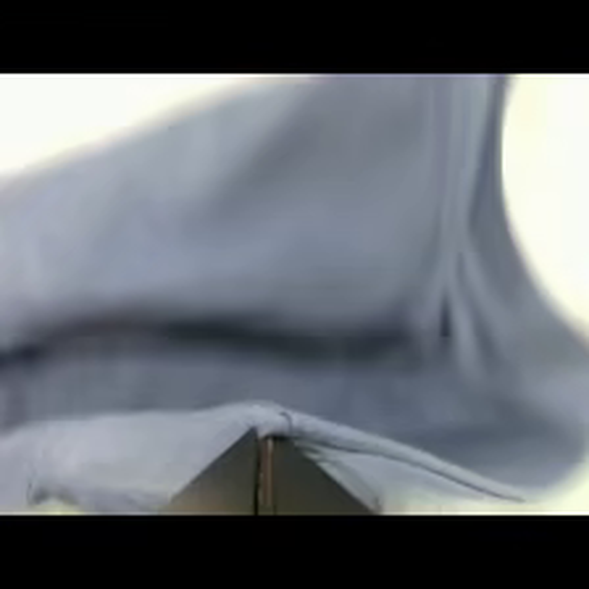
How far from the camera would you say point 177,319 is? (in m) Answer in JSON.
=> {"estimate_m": 0.342}
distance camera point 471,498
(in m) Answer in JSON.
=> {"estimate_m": 0.268}
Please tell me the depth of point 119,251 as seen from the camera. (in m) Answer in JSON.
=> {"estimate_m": 0.355}
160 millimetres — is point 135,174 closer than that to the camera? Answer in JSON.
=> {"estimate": false}
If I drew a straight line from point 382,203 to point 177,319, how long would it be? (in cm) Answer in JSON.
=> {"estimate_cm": 13.0}
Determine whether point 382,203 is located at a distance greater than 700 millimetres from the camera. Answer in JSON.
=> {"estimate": false}
